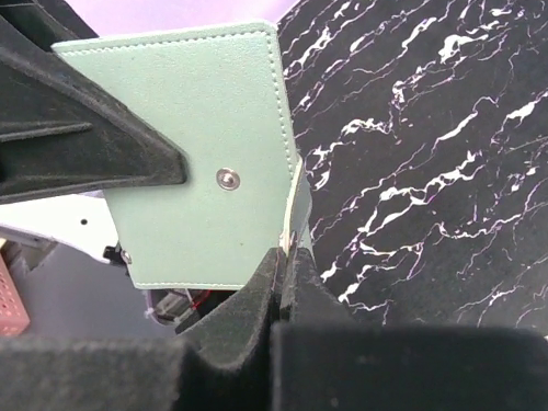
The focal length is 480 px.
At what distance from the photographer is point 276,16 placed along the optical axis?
731 millimetres

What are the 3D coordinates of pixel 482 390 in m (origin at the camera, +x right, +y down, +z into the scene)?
(0.014, 0.012, 0.030)

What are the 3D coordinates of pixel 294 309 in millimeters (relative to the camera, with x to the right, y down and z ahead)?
(4, 20, 91)

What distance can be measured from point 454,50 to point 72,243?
1.539 feet

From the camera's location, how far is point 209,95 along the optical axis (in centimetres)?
15.8

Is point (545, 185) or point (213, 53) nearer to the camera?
point (213, 53)

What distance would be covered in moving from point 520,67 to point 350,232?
10.07 inches

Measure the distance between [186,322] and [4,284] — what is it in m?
0.396

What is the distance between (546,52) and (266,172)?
448mm

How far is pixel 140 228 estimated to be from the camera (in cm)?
19.4

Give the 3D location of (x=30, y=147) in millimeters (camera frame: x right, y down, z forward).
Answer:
(-87, -21, 176)

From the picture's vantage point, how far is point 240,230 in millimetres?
183

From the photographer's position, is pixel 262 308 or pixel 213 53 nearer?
pixel 262 308

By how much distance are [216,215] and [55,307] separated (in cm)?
69.4

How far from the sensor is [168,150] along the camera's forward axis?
0.167 m

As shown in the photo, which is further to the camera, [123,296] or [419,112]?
[123,296]

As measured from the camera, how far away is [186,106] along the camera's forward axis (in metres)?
0.162

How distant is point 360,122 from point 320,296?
1.640ft

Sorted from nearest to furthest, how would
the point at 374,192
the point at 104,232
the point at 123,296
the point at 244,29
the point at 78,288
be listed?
the point at 244,29, the point at 104,232, the point at 374,192, the point at 123,296, the point at 78,288

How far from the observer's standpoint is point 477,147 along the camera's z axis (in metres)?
0.482

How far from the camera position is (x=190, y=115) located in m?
0.163

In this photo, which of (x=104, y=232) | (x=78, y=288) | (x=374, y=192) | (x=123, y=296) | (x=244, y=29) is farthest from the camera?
(x=78, y=288)

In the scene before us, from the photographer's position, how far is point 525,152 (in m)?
0.452
